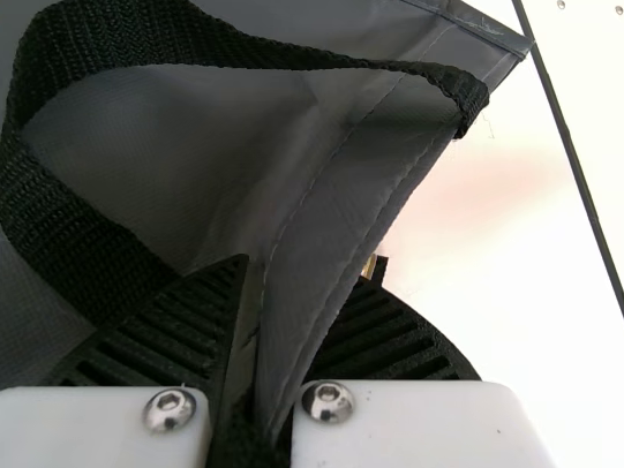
Of the spot at pixel (554, 400) and the spot at pixel (125, 210), the shallower in depth is the spot at pixel (125, 210).
The range from the camera to the spot at pixel (585, 183) is 50.9 centimeters.
Ranking the spot at pixel (280, 19) and the spot at pixel (594, 270) by depth, the farther comes out as the spot at pixel (594, 270).
The nearer to the camera, of the spot at pixel (340, 27) and the spot at pixel (565, 377), is the spot at pixel (340, 27).
Measured point to point, the spot at pixel (554, 400) and the spot at pixel (280, 19) are 40.3 centimeters apart.
